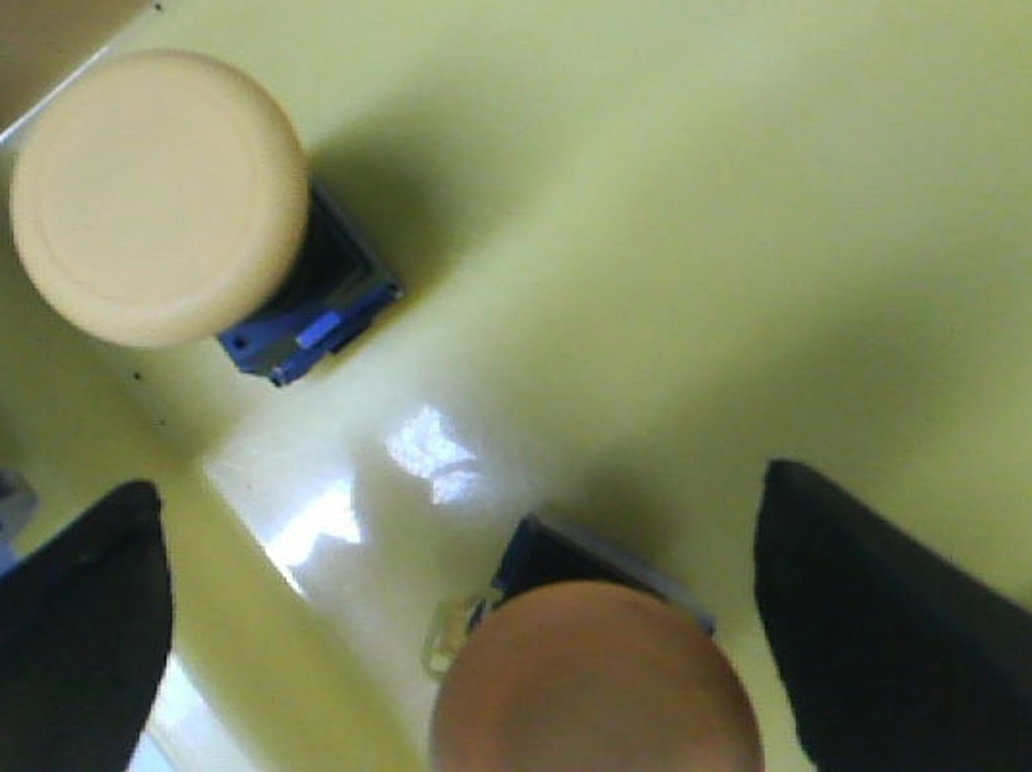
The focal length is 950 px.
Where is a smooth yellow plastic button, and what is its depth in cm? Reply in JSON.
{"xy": [161, 192], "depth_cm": 12.3}
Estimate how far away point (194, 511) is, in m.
0.188
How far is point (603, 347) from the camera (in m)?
0.192
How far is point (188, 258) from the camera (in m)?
0.122
